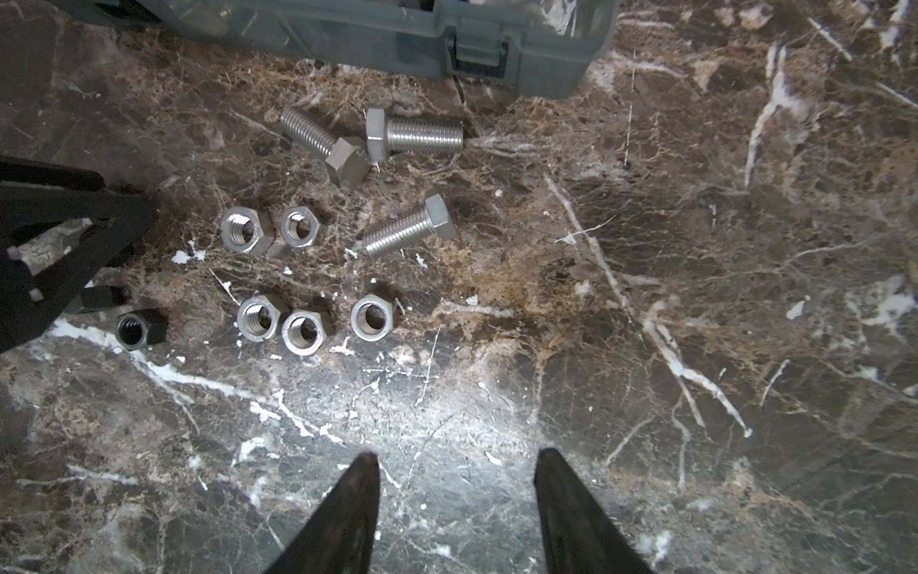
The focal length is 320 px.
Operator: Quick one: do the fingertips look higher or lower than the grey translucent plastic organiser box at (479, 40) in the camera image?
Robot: In the camera image, the fingertips appear lower than the grey translucent plastic organiser box at (479, 40).
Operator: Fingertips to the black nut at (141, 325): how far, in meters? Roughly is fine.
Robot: approx 0.21 meters
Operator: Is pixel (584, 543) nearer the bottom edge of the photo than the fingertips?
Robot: Yes.
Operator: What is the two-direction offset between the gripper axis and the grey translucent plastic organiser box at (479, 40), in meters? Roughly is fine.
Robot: It's 0.01 meters right and 0.11 meters up in the gripper's frame.
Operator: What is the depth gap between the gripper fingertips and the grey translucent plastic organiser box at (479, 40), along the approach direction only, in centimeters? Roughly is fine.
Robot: 11 centimeters more.
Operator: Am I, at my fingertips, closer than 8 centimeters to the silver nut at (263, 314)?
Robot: No.
